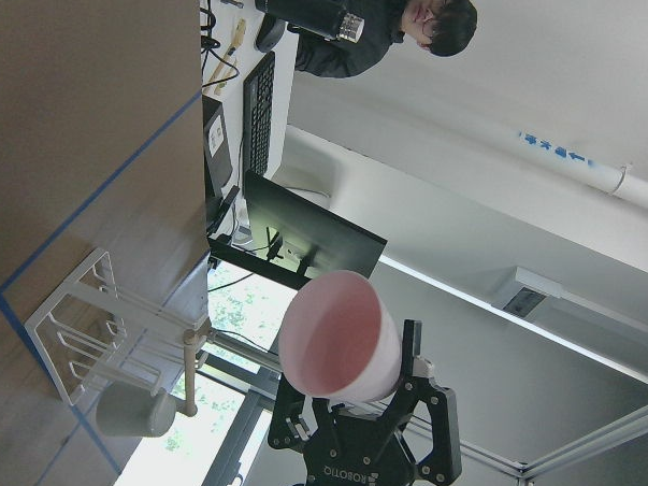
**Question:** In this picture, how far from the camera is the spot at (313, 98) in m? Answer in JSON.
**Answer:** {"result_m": 2.51}

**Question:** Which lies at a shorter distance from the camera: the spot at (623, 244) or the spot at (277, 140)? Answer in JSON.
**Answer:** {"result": "spot at (277, 140)"}

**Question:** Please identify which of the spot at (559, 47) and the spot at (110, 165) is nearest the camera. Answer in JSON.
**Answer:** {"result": "spot at (110, 165)"}

